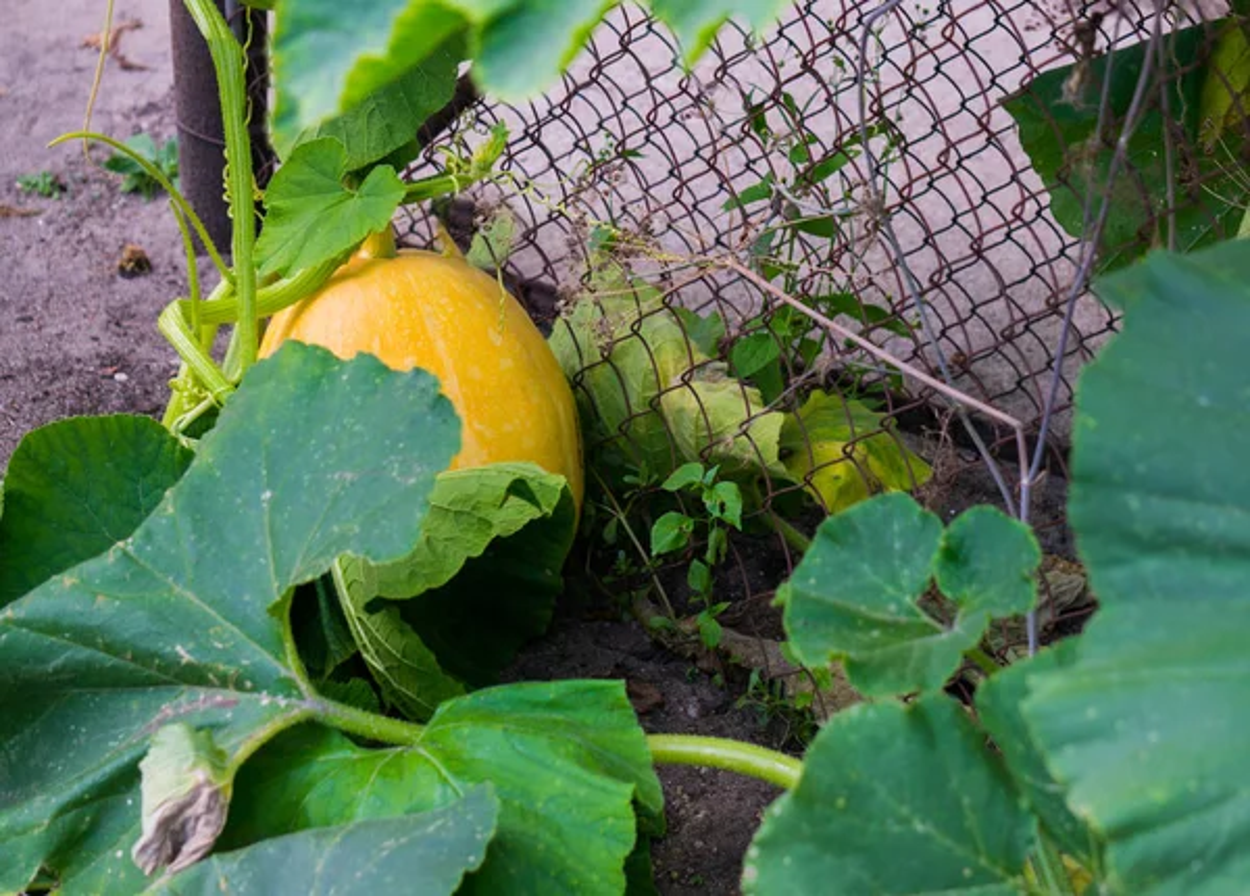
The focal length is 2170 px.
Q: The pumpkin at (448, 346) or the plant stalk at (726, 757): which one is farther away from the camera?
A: the pumpkin
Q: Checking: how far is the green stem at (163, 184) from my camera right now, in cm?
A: around 181.9 cm
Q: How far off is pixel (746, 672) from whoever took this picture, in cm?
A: around 178.6 cm
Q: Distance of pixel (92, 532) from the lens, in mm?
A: around 1590 mm
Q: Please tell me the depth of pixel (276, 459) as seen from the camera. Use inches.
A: around 56.3 in
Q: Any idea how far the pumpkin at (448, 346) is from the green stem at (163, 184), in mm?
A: around 293 mm
